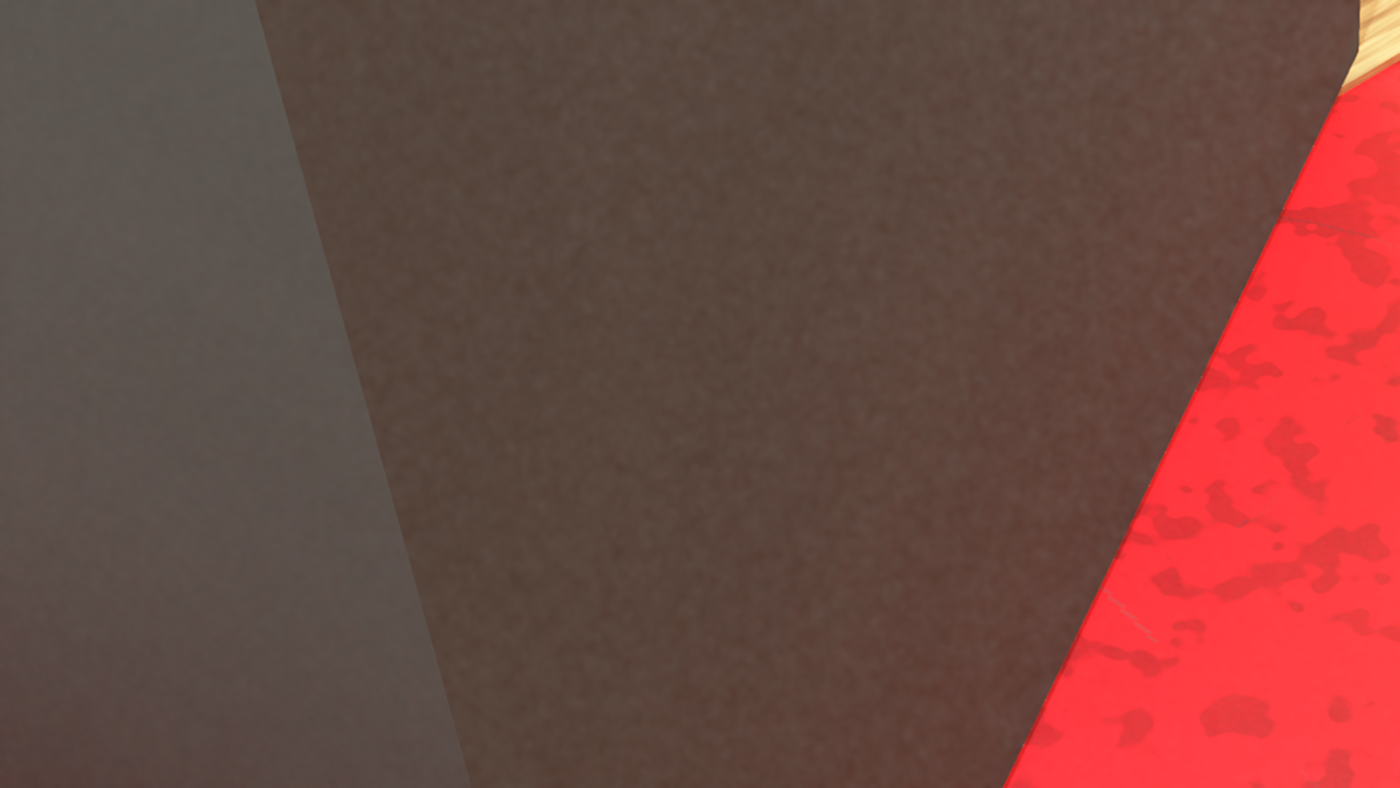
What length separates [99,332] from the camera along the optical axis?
0.196 metres

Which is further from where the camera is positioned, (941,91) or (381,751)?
(941,91)

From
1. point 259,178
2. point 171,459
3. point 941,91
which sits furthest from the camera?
point 941,91

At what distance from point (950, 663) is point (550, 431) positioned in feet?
0.373

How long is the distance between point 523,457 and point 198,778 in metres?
0.043

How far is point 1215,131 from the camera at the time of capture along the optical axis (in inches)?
14.90

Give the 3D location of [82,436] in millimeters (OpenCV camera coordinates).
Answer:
(-45, 3, 205)

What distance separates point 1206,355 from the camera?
0.398 meters

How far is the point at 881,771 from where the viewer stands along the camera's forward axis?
0.302m

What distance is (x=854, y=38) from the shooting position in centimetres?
25.5

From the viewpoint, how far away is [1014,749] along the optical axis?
13.68 inches

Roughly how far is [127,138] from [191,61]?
0.010 metres

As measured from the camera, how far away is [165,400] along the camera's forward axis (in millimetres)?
198

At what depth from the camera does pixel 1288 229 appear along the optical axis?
423mm

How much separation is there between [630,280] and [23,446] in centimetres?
4.8

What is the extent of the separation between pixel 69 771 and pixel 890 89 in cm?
9.8

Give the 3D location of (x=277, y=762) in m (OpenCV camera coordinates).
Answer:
(-0.034, 0.029, 0.224)

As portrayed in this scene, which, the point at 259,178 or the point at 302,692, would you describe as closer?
the point at 259,178

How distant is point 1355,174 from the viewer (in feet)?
1.412

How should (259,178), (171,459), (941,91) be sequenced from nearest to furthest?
(259,178)
(171,459)
(941,91)

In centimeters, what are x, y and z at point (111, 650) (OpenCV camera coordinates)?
(-4.7, 2.0, 22.3)

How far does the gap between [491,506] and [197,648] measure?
0.092ft

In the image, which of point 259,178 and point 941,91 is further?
point 941,91
